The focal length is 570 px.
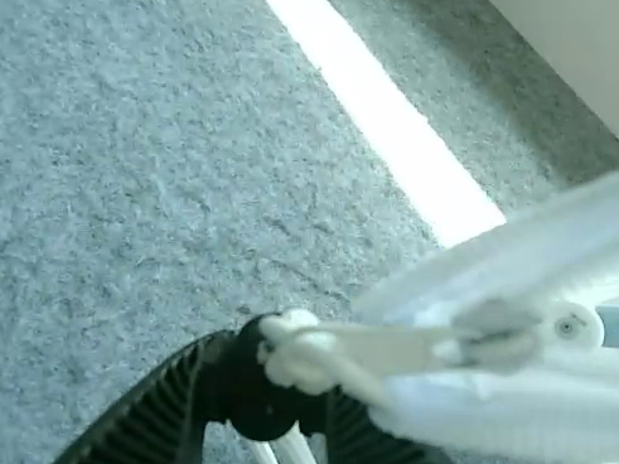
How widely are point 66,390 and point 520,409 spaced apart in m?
0.14

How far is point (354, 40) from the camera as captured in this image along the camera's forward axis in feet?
1.19

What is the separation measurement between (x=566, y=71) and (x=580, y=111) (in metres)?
0.04

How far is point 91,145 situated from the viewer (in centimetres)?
23.7

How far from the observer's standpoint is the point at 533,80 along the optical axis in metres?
0.43

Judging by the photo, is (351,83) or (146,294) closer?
(146,294)

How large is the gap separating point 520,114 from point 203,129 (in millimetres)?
235

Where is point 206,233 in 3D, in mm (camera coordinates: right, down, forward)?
(-43, 1, 237)

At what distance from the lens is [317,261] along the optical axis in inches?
9.94

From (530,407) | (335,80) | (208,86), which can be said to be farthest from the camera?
(335,80)

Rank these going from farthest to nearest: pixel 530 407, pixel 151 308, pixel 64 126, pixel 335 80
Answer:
pixel 335 80
pixel 64 126
pixel 151 308
pixel 530 407

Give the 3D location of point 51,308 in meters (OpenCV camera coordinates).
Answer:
(-0.089, 0.026, 0.194)

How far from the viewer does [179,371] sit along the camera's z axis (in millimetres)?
115

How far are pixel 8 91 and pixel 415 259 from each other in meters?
0.20

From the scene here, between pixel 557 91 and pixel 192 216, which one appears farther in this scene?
pixel 557 91

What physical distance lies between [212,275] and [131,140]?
0.07 m

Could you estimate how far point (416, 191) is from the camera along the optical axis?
30.8cm

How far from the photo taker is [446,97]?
37.1 cm

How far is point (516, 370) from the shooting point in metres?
0.10

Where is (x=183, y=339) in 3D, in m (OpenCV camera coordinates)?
(-0.046, 0.040, 0.207)

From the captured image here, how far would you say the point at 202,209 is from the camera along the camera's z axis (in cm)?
24.2

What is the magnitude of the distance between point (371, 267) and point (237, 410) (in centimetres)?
15.2

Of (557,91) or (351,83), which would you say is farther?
(557,91)
